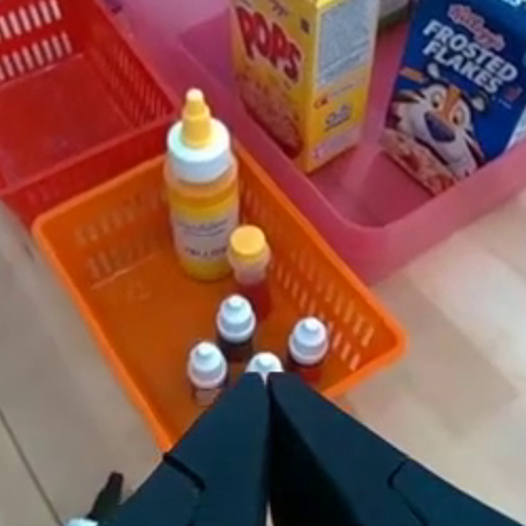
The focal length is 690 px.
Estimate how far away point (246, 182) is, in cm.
35.0
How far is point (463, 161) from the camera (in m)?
0.357
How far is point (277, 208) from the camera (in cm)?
33.4
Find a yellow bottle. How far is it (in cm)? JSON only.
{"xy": [199, 170], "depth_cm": 29.8}
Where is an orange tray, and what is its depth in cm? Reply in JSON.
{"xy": [104, 239], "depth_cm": 36.2}
